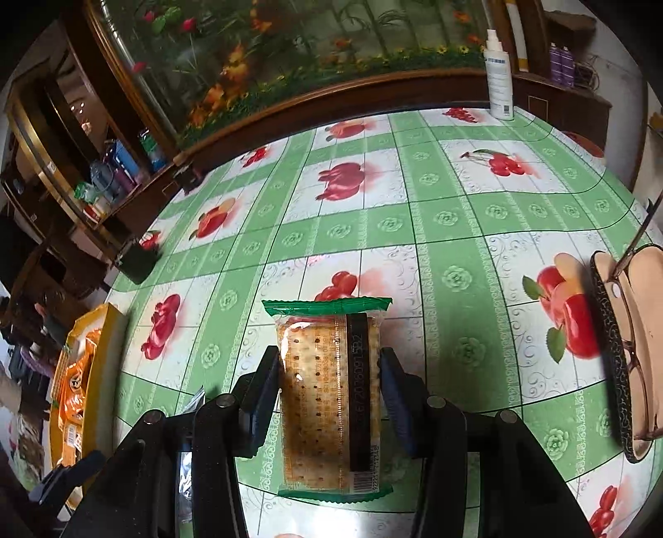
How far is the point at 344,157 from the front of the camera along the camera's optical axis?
1.104 ft

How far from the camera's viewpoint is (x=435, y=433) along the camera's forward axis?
0.197 ft

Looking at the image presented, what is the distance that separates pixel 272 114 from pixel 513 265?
3.831 ft

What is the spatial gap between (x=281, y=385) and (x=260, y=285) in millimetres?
141

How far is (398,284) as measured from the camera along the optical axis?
0.19m

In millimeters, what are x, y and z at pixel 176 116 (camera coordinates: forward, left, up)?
(981, 834, 933)

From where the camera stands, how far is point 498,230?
0.18 metres

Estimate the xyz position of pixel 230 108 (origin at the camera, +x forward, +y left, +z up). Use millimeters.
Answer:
(956, 478, 871)

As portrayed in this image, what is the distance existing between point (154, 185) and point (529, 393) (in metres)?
1.66

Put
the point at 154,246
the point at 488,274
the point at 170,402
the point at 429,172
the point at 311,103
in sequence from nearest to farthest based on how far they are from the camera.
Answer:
the point at 488,274 → the point at 170,402 → the point at 429,172 → the point at 154,246 → the point at 311,103

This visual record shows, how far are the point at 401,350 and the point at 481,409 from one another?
65 millimetres

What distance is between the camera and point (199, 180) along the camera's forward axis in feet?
1.67

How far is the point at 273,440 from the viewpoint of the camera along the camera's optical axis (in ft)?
0.47

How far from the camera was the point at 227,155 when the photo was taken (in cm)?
112.4

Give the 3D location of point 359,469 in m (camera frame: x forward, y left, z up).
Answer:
(0.091, -0.014, -0.082)

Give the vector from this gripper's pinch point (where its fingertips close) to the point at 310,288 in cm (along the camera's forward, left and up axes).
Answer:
(8.2, 1.6, 3.4)

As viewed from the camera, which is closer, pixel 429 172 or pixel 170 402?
pixel 170 402

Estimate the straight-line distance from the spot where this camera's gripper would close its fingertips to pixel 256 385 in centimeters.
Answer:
5.0

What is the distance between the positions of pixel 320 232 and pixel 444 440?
0.22m

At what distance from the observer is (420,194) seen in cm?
23.7

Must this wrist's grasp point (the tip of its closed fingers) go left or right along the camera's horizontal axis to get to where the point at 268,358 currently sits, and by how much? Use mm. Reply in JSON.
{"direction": "left", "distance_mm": 27}

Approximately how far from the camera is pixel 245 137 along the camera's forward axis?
1.04 m

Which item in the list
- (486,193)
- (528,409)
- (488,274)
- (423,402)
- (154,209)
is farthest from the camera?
(154,209)

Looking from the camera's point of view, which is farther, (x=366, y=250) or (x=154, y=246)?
(x=154, y=246)

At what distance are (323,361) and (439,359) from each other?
8.0cm

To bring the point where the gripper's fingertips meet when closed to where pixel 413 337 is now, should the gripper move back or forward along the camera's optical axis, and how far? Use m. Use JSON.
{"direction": "forward", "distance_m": 0.029}

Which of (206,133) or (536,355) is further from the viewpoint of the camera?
(206,133)
